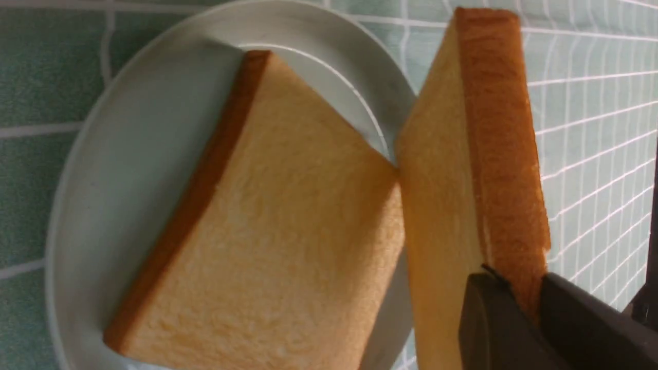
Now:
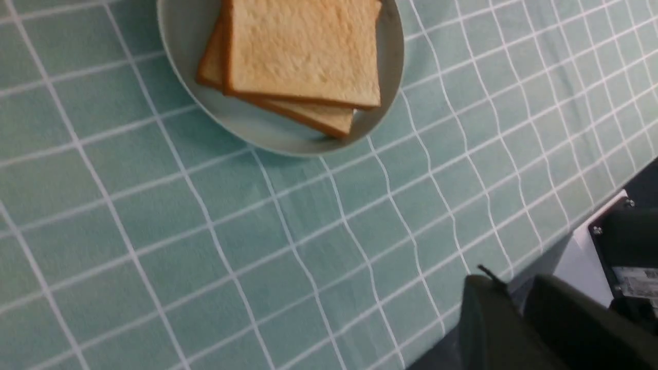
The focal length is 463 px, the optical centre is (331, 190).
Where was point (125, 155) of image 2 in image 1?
out of view
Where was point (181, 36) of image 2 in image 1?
[93, 246]
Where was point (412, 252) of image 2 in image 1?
out of view
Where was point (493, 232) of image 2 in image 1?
out of view
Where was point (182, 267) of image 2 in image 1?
out of view
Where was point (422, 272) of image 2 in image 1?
out of view
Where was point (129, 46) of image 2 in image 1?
out of view
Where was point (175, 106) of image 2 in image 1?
out of view
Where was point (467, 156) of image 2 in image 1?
out of view
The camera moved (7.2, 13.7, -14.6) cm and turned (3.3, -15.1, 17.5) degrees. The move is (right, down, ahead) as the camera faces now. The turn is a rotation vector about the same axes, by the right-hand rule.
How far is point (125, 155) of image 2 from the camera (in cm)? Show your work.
Match in image 1: out of view, so can't triangulate
Estimated depth: about 27.9 cm
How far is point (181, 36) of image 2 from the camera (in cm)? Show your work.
Match in image 1: (93, 246)
Lens distortion: small
Without the rotation = (93, 246) rotated by (-3.3, 15.1, -17.5) degrees = (257, 314)
Disparity in y = 314 - 36 = 278 px
Pixels from centre = 314 - 190 = 124 px
Depth = (focal length * move down - pixels from centre * move ahead) / disparity = (463 * 13.7 - 124 * (-14.6)) / 278 = (6343.1 - (-1810.4)) / 278 = 8153.5 / 278 = 29.3 cm
